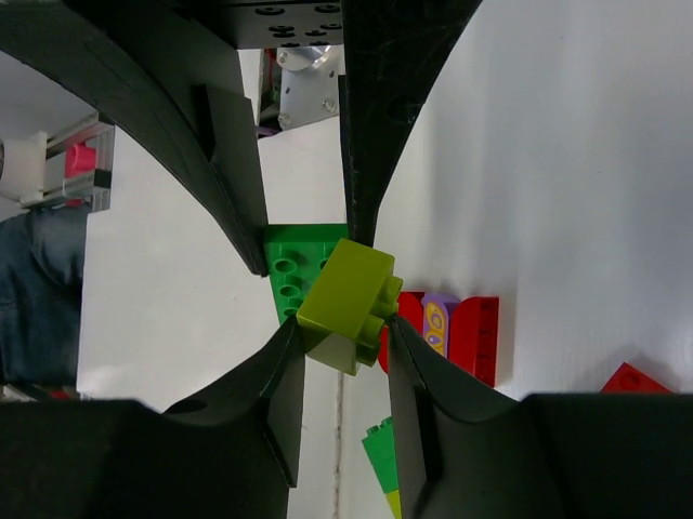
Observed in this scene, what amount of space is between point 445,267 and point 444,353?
68mm

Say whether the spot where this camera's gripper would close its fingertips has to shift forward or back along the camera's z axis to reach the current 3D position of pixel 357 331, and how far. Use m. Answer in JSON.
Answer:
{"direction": "back", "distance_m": 0.025}

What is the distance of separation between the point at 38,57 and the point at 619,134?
28.2cm

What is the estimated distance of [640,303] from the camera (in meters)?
0.241

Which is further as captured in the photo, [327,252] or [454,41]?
[327,252]

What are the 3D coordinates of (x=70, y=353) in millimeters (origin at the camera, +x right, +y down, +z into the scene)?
(-607, 189, 903)

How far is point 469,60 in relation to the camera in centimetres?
31.7

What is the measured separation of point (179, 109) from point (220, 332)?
1.383ft

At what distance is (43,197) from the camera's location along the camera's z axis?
2.765 feet

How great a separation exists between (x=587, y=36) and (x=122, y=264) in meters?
0.654

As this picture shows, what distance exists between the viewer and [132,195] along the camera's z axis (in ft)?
2.124

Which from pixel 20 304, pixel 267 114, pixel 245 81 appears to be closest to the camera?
pixel 267 114

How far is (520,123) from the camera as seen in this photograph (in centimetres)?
29.1

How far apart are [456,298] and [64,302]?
914 mm

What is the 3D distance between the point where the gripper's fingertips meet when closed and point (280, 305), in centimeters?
3.2

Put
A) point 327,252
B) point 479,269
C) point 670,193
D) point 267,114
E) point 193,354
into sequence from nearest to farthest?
point 327,252, point 670,193, point 479,269, point 267,114, point 193,354

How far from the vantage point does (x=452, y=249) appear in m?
0.317

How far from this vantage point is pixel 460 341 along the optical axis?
0.906 ft

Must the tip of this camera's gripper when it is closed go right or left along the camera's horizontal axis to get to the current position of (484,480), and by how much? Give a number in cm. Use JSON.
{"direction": "right", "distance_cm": 2.0}

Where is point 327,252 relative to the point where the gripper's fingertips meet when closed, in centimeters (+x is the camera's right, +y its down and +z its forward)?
(-0.7, -2.6, 0.3)

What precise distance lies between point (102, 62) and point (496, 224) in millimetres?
265

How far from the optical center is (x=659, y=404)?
0.034 metres

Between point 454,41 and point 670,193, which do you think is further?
point 670,193

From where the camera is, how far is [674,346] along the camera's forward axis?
0.230 m

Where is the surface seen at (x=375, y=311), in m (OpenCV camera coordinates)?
(0.007, 0.015, 0.134)

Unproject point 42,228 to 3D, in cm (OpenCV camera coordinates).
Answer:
(-64.5, -7.5, 87.3)

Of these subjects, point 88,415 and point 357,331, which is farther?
point 357,331
